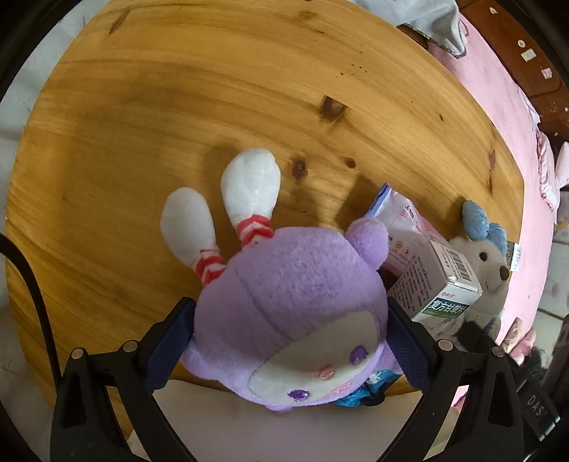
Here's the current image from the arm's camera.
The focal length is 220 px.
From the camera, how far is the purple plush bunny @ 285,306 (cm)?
Approximately 7 cm.
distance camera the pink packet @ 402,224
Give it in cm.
Approximately 11 cm.
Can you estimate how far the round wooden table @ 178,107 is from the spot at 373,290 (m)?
Approximately 0.14 m.
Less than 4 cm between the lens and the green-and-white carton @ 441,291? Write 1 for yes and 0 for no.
0
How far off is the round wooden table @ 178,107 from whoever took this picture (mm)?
Approximately 104 mm.
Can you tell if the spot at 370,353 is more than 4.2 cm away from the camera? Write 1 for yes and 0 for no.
1
